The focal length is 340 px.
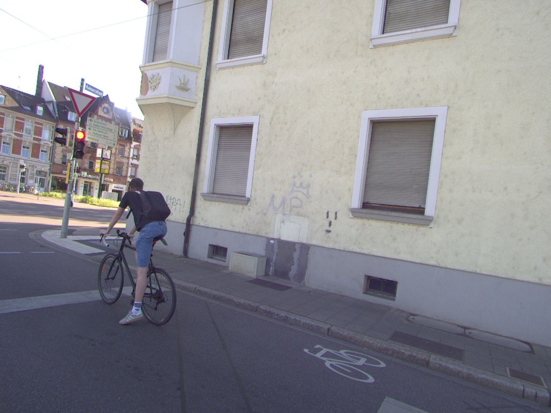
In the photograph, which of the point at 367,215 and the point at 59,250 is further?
the point at 59,250

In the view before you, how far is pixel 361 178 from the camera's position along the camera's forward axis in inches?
269

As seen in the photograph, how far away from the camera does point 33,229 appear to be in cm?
1144

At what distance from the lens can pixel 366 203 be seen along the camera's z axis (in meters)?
6.93

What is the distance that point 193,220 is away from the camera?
29.7 ft

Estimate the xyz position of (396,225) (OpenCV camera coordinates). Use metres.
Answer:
(2.29, 0.36, 6.44)

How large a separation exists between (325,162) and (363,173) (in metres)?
0.84

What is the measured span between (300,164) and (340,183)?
39.7 inches

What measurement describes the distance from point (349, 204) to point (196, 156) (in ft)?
14.3

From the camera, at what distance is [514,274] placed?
548 centimetres

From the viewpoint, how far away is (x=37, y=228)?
464 inches

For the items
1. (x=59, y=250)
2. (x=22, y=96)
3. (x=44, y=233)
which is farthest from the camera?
(x=22, y=96)

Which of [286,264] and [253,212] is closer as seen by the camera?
[286,264]

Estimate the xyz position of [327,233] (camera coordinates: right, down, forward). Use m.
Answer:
(1.08, 0.55, 7.08)

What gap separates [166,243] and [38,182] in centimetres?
6054

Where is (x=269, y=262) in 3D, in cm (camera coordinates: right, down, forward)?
(-13, 122, 765)

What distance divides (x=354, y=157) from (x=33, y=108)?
61383 mm

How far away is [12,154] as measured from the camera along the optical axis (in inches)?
1950

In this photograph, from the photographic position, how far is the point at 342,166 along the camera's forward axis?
703 centimetres

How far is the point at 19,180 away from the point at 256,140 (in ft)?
202

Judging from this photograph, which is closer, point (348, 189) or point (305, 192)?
point (348, 189)

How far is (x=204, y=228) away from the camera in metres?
8.73

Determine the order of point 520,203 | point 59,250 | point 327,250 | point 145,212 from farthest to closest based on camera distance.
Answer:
point 59,250, point 327,250, point 520,203, point 145,212
